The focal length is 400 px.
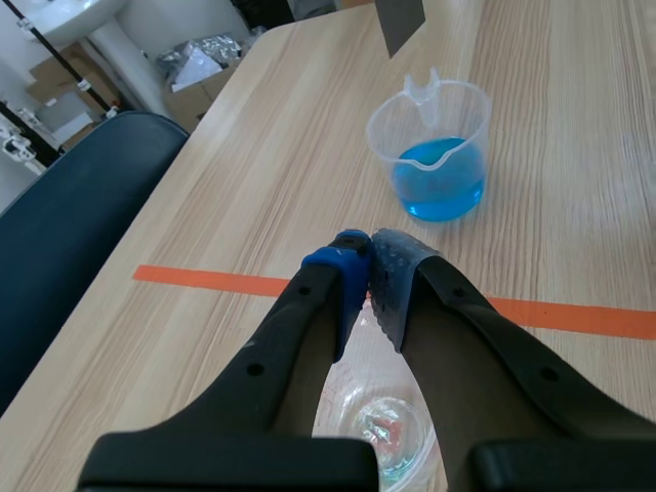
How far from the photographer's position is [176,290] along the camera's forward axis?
0.419m

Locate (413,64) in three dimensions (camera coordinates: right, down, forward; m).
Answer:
(0.104, -0.241, 0.510)

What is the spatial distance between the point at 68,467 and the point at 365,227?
33.5 cm

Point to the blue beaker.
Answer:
(436, 154)

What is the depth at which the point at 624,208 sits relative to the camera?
0.298 meters

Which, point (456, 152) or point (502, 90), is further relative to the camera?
point (502, 90)

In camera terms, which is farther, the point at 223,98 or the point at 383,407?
the point at 223,98

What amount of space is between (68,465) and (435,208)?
382 millimetres

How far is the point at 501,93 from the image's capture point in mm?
419

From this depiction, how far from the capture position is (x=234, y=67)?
80.02 inches

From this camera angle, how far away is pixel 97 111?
196.3 centimetres

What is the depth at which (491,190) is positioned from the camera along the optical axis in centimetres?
35.1

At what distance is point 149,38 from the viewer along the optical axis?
207.1cm

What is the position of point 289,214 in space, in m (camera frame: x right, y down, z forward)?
(-0.044, -0.041, 0.426)

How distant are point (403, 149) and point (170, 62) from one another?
219.2cm

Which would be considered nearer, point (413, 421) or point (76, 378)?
point (413, 421)

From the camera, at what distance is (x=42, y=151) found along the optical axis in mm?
1570

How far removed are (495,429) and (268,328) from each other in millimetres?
44
